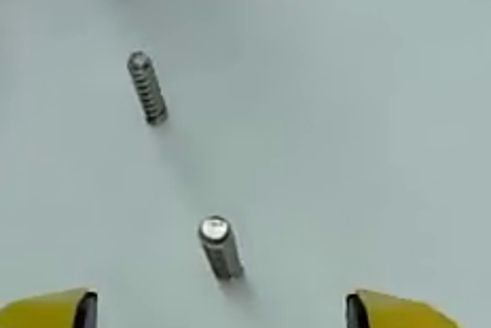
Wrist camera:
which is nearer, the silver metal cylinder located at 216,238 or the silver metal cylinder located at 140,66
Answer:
the silver metal cylinder located at 216,238
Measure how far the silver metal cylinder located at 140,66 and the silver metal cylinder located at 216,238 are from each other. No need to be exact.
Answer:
5in
